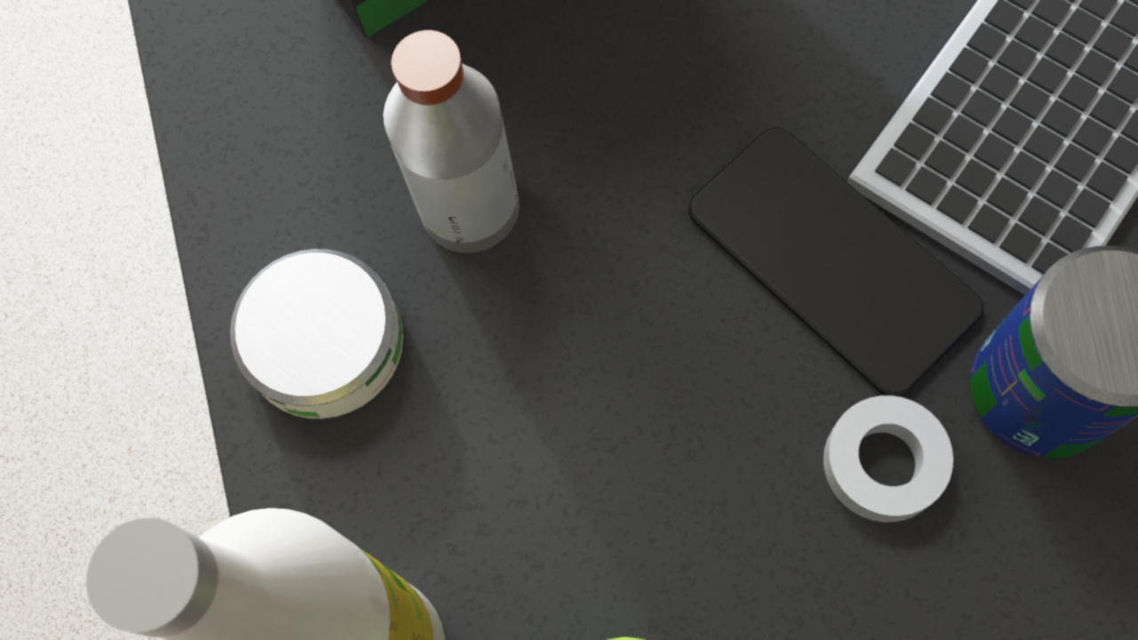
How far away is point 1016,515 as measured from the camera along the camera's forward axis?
617 mm

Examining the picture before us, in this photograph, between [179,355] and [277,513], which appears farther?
[179,355]

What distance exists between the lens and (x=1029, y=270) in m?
0.644

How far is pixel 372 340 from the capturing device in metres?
0.626

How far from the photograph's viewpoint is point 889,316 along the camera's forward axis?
646 mm

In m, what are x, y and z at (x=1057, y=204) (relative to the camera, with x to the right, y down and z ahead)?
(0.258, -0.061, 0.653)

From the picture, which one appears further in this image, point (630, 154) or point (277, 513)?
point (630, 154)

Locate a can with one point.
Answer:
(316, 333)

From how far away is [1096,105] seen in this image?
26.36 inches

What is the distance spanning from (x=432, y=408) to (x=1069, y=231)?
0.347m

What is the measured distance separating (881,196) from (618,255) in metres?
0.145

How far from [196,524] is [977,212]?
97.8cm

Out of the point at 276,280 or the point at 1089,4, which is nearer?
the point at 276,280

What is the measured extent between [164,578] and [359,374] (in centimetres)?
29.8

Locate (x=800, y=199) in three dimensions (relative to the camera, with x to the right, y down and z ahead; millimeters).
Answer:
(126, -65, 669)

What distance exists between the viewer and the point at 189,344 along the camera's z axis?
1420 mm

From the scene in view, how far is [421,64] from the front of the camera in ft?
1.765

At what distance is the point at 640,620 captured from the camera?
0.609 metres
